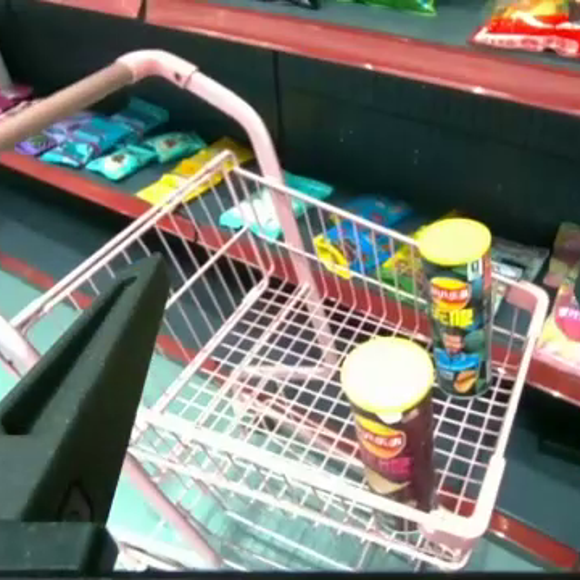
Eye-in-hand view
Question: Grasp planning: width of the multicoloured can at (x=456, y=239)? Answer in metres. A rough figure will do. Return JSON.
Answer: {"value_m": 0.06}

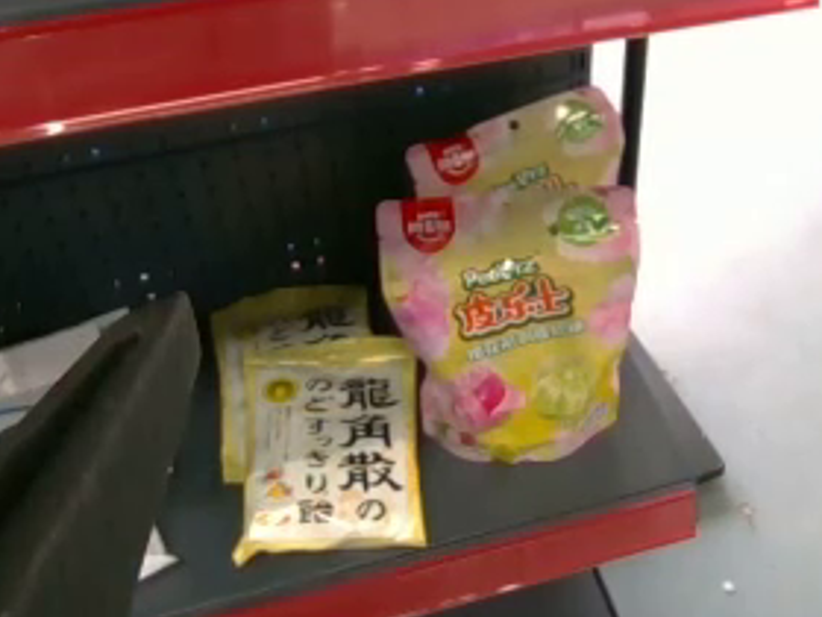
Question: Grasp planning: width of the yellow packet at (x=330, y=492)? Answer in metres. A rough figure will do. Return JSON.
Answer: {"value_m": 0.12}

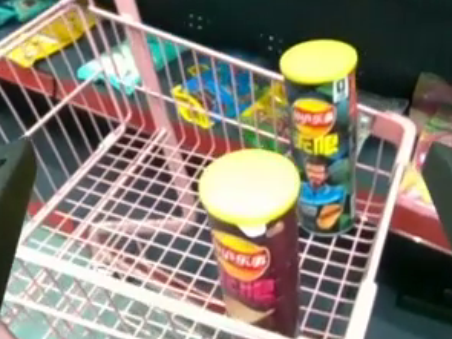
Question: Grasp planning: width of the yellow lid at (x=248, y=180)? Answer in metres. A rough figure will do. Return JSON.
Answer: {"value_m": 0.07}

